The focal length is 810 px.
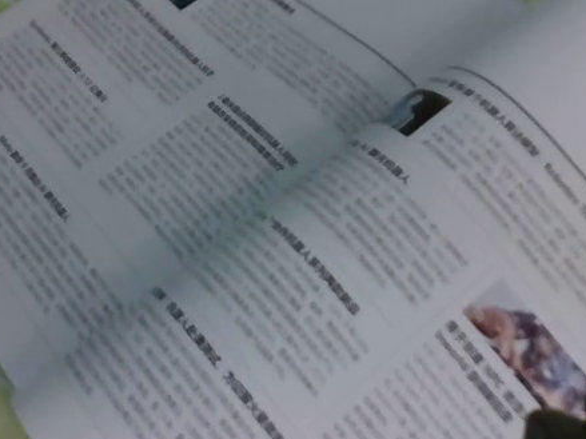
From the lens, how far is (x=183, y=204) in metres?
0.36

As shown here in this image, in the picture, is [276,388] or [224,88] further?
[224,88]

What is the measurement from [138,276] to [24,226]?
61mm

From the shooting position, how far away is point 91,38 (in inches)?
16.17

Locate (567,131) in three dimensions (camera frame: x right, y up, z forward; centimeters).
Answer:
(10.7, 3.4, 32.5)

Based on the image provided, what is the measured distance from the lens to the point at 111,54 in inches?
15.94

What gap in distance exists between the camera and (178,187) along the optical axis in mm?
364

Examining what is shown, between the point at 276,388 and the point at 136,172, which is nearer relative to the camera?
the point at 276,388

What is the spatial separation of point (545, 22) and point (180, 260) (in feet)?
0.61

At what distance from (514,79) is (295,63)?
0.11m

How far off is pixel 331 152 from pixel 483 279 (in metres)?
0.10

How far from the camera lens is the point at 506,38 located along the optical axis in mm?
357

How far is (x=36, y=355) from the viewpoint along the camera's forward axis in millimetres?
329

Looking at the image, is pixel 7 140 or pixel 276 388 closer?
pixel 276 388

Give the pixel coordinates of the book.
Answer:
(275,210)

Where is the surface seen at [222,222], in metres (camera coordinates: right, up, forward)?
(-0.031, -0.001, 0.354)

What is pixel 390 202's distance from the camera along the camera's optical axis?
308 mm

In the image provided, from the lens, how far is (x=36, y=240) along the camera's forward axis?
1.168 ft
